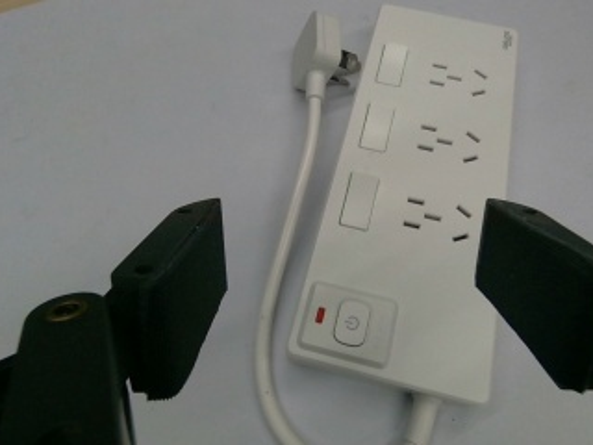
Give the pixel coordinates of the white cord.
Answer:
[284,249]

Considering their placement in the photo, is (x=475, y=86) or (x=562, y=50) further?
(x=562, y=50)

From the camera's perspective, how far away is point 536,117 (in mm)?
232

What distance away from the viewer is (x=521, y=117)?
0.762 ft

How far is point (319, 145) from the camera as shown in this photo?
0.234 m

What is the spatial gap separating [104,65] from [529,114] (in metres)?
0.267

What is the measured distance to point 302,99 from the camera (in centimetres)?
24.8

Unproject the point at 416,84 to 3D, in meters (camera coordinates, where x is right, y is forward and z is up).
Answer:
(0.066, 0.217, 0.076)

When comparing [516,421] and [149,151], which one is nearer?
[516,421]

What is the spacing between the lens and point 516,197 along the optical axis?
0.212 meters

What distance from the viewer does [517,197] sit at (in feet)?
0.696

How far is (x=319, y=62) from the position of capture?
22.2 centimetres

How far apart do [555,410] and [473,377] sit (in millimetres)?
52

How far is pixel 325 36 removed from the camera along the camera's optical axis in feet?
0.730

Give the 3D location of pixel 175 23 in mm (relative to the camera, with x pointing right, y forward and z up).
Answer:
(-82, 278, 135)

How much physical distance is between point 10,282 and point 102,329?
18.1cm

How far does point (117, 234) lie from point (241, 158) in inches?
3.05

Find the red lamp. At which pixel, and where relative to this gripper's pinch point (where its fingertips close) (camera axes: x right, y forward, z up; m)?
(321, 316), offset (-0.007, 0.060, -0.038)

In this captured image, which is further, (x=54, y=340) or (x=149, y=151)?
(x=149, y=151)
